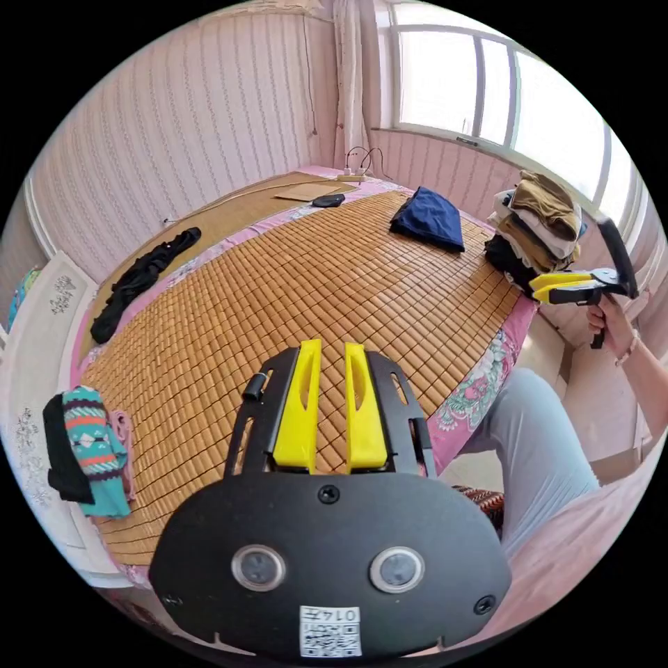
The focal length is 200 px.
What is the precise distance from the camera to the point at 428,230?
2.219 feet

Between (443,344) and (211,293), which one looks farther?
(211,293)

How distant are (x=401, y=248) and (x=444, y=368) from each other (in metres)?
0.492

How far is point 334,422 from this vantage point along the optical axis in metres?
0.391

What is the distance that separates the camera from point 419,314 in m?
0.520

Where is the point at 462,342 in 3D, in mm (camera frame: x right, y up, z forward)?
(343, -5, 467)

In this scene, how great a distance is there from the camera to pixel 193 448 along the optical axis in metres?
0.358

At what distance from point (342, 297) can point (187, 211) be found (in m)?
1.904

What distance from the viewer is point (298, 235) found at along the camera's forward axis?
2.553 ft

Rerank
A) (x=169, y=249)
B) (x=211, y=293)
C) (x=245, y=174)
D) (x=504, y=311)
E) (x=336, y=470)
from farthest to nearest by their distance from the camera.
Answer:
(x=245, y=174) > (x=169, y=249) > (x=211, y=293) > (x=504, y=311) > (x=336, y=470)

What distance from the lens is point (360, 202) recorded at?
0.943 meters

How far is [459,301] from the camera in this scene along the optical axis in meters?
0.538

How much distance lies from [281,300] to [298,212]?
2.164 ft

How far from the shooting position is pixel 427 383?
0.420 metres

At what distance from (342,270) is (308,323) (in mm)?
237

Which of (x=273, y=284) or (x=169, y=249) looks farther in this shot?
(x=169, y=249)

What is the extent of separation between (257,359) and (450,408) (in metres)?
0.486

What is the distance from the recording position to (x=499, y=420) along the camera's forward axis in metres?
0.354

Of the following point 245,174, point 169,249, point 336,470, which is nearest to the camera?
point 336,470

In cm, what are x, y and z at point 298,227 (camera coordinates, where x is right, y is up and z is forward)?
(-17.7, 52.4, 82.0)

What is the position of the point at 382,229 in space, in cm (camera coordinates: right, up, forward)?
(20.5, 48.8, 77.0)

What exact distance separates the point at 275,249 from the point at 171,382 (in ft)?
2.041

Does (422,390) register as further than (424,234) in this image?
No
